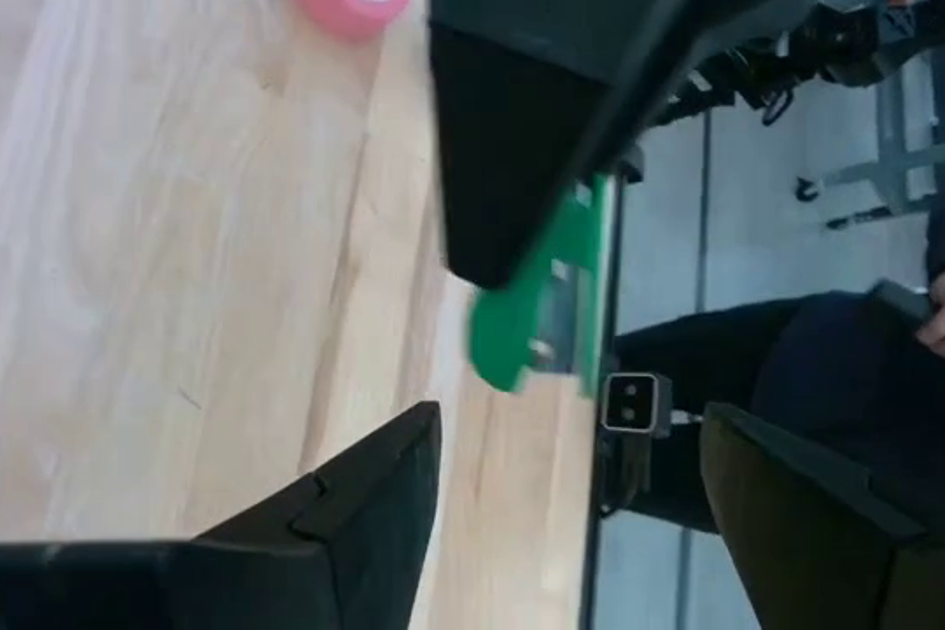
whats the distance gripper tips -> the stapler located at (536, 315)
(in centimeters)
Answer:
That's about 2.5 cm.
